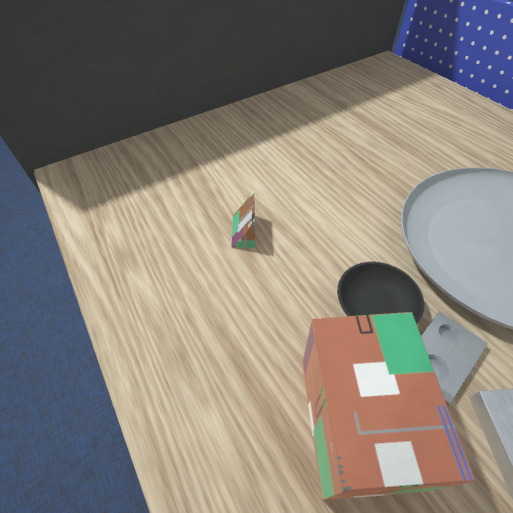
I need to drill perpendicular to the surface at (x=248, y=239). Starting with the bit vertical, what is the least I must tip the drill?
~90°.
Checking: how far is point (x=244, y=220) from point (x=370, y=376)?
~24.4 centimetres.
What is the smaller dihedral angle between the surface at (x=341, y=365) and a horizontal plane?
~0°.
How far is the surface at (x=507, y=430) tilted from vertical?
~90°.
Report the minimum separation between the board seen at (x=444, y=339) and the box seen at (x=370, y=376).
~1.3 centimetres.
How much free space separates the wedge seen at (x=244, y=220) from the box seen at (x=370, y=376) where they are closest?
~15.4 centimetres.
